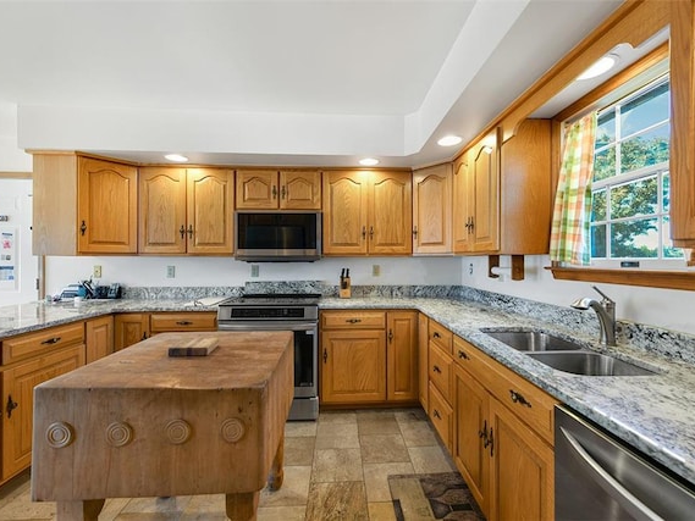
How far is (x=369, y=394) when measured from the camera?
2.86m

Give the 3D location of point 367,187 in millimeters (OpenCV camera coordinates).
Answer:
(193, -701, 3164)

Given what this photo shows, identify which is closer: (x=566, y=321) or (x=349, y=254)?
(x=566, y=321)

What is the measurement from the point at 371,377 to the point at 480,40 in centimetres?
247

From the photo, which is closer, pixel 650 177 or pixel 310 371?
pixel 650 177

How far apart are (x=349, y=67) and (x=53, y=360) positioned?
8.82 feet

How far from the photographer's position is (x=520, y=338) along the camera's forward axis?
6.21 ft

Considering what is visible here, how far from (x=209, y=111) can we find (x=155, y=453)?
2523 mm

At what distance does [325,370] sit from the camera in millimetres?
2838

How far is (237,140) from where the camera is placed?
2741 millimetres

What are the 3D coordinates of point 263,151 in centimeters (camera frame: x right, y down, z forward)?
(-69, -90, 277)

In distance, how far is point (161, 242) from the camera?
10.2 ft

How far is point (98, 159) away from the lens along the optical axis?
2.88m

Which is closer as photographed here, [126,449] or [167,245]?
[126,449]

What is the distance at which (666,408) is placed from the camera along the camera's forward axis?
87 cm

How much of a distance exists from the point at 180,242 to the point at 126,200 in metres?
0.58

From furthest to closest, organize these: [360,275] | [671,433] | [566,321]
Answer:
[360,275] > [566,321] > [671,433]

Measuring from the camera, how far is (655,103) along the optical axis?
1475 millimetres

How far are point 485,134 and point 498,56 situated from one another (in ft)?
2.88

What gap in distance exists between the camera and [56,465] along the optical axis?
1.05 meters

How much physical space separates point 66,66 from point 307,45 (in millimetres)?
1547

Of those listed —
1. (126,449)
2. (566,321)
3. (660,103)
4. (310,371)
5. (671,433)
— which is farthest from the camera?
(310,371)

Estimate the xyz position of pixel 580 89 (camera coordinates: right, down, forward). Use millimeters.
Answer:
(1195, -874, 1663)
